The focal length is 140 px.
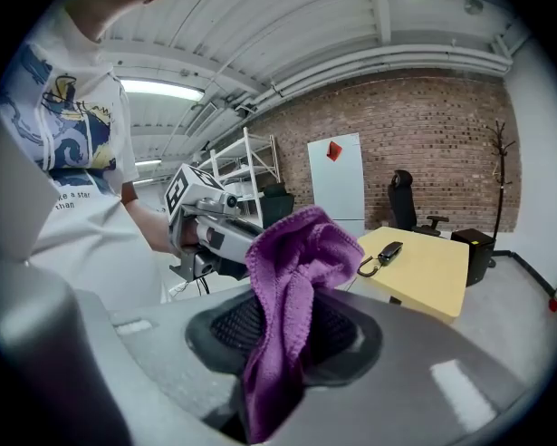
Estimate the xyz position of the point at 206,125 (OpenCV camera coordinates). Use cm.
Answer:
(-142.2, -188.4, 216.5)

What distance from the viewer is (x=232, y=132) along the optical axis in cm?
253.5

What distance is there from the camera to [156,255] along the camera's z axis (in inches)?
102.07

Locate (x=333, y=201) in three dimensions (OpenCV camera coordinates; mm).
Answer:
(543, -209, 1282)

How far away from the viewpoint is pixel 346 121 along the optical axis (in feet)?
4.595

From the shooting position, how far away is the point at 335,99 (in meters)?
1.362

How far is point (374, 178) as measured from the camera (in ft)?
4.711

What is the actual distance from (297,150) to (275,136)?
1.606ft

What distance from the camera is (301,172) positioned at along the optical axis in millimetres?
1991

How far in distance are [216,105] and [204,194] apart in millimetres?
2566

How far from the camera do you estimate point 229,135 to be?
102.61 inches

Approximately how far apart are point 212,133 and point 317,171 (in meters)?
2.625

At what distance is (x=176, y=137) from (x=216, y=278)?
3.404 metres

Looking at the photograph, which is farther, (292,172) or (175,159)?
(175,159)

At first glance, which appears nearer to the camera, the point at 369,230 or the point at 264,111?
the point at 369,230

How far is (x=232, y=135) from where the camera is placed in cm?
255.6

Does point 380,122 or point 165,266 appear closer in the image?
point 380,122

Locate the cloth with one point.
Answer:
[293, 262]
